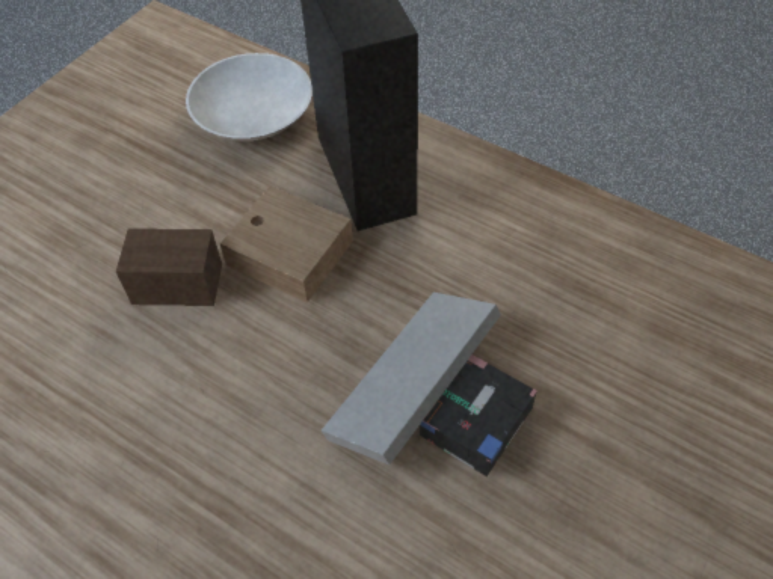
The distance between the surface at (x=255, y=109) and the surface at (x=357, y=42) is 30.0 centimeters.
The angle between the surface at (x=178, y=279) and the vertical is 2 deg.
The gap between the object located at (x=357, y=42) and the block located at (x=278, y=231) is 1.2 centimeters.
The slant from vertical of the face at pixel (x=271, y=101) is 89 deg.
